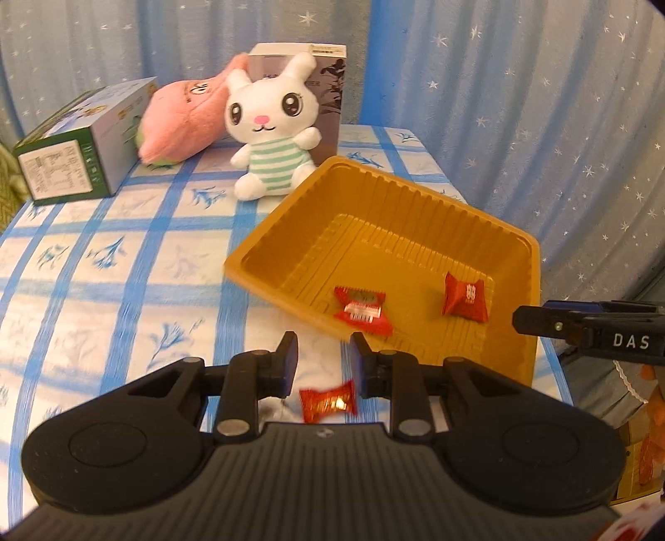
Query: Please identify which of the pale crumpled wrapper located at (274, 410) and point (324, 61) is nearest the camera.
Result: pale crumpled wrapper located at (274, 410)
Query: The green-striped shirt located at (278, 165) to the red wrapped candy located at (328, 402), how far in mm? Digits only.
Result: 279
Query: Distance of the green-striped shirt located at (278, 165) from camera < 200 millimetres? Answer yes or no.
Result: No
